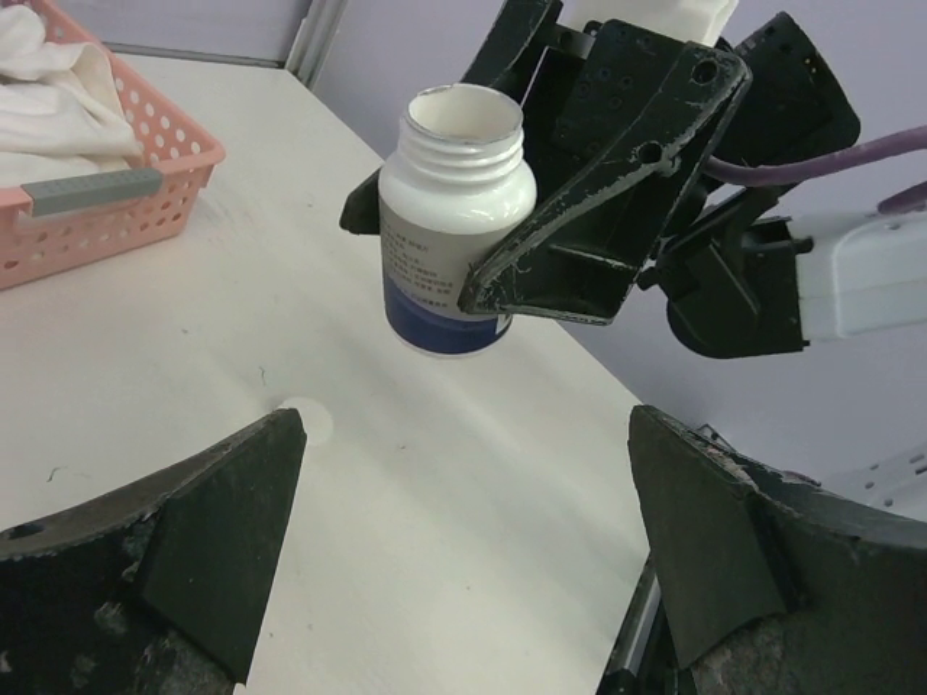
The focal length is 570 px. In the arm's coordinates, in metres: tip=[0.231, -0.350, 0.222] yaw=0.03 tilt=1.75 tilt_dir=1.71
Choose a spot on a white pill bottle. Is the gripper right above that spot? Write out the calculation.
White pill bottle: pixel (458, 187)
Going straight down, the gripper lands at: (242, 689)
Gap right in the picture ≈ -0.024 m (measured in the arm's xy plane; from this camera angle, the point appears right of the landing spot)
Gap up in the picture ≈ 0.046 m
Picture right, in the arm's axes = (cos(yaw), sin(yaw)) = (cos(0.03), sin(0.03)) = (1.000, 0.030)
Picture up, in the arm's axes = (-sin(yaw), cos(yaw)) = (-0.030, 1.000)
Move = gap right * picture right + gap up * picture up = -0.024 * (1.000, 0.030) + 0.046 * (-0.030, 1.000) = (-0.025, 0.045) m
New position = tip + move = (0.231, -0.350) + (-0.025, 0.045) = (0.206, -0.305) m
Length of the move = sqrt((-0.025)^2 + 0.045^2) = 0.051 m
Lined up (within 0.02 m)? 0.051 >= 0.02, so no
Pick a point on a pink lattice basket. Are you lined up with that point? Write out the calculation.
Pink lattice basket: pixel (55, 225)
Going straight down, the gripper lands at: (242, 689)
Gap right in the picture ≈ -0.185 m
Gap up in the picture ≈ 0.191 m
Picture right, in the arm's axes = (cos(yaw), sin(yaw)) = (cos(0.03), sin(0.03)) = (1.000, 0.030)
Picture up, in the arm's axes = (-sin(yaw), cos(yaw)) = (-0.030, 1.000)
Move = gap right * picture right + gap up * picture up = -0.185 * (1.000, 0.030) + 0.191 * (-0.030, 1.000) = (-0.191, 0.185) m
New position = tip + move = (0.231, -0.350) + (-0.191, 0.185) = (0.040, -0.165) m
Length of the move = sqrt((-0.191)^2 + 0.185^2) = 0.266 m
Lined up (within 0.02 m)? 0.266 >= 0.02, so no
